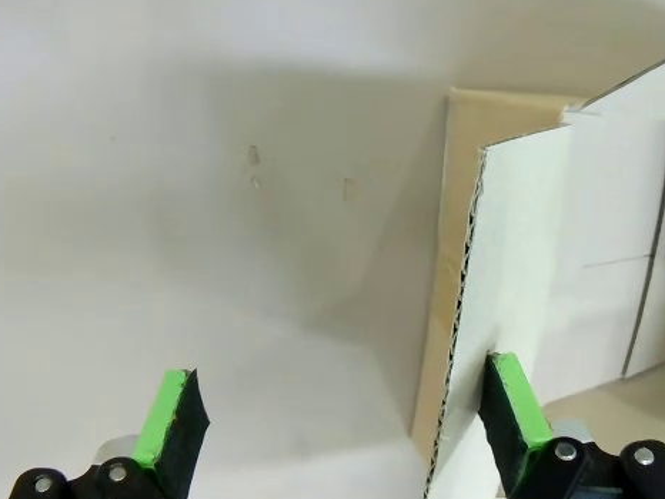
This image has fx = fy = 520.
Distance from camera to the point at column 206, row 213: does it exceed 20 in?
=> No.
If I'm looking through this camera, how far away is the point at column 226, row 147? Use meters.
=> 0.263 m.
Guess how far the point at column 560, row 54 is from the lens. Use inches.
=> 11.3 in.
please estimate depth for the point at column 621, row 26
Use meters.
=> 0.295 m.
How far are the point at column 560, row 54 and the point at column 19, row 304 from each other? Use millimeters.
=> 347 mm.
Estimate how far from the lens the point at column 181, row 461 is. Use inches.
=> 4.6 in.
